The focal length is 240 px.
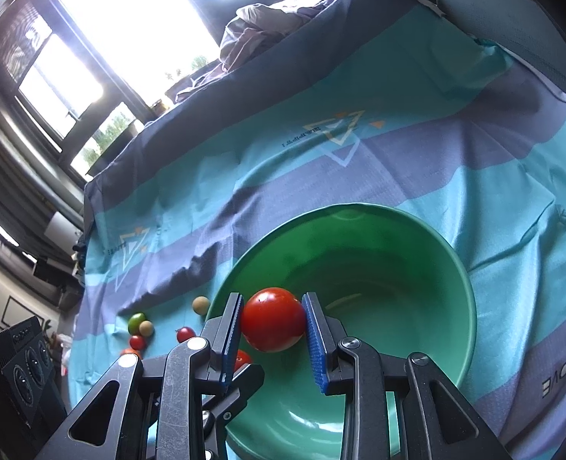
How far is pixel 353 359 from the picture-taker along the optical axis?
0.07 metres

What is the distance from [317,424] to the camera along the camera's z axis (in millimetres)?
148

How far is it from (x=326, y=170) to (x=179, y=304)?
316 millimetres

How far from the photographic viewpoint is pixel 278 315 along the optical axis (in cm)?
9.7

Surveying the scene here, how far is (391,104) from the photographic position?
39.8cm

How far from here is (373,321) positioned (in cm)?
19.1

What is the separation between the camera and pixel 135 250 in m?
0.54

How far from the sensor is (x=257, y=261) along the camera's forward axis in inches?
8.80

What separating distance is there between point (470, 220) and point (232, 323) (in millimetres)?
253

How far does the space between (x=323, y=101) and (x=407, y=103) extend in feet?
0.62

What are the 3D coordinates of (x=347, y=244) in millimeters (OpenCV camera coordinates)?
(63, 14, 224)

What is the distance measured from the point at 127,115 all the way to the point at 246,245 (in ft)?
4.10

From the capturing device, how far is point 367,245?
214mm

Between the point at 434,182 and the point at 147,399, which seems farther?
the point at 434,182

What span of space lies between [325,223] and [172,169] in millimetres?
501

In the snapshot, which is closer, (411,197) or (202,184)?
(411,197)

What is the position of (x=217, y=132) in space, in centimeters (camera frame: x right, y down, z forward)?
(-16.1, -24.6, 53.8)

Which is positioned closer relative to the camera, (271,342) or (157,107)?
(271,342)

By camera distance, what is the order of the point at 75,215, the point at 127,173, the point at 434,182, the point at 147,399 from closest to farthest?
the point at 147,399, the point at 434,182, the point at 127,173, the point at 75,215

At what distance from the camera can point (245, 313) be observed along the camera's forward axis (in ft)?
0.33

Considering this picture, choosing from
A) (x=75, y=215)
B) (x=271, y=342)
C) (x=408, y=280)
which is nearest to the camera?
(x=271, y=342)

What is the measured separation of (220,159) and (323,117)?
257mm

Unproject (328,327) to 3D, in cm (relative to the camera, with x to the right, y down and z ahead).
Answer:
(1.8, 3.9, 8.7)
